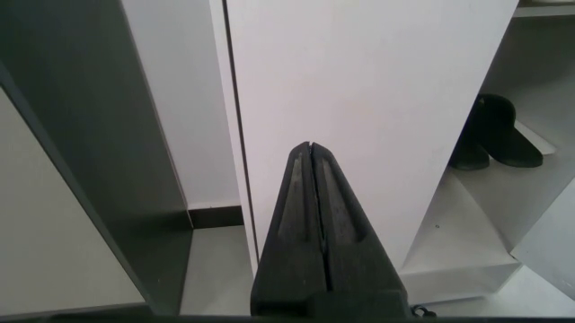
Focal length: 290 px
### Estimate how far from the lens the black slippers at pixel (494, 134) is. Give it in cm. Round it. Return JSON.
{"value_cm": 50}

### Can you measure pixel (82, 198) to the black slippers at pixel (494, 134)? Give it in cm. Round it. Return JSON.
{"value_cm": 63}

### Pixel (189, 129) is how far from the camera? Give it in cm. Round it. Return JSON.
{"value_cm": 64}

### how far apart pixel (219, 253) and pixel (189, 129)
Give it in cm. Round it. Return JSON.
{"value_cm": 34}

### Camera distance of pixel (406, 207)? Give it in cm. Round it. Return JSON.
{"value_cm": 44}

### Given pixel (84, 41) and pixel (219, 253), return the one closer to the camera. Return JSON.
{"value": "pixel (84, 41)"}

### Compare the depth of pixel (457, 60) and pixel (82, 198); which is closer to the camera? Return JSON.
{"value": "pixel (457, 60)"}

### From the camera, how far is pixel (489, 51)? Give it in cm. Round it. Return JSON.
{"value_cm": 30}

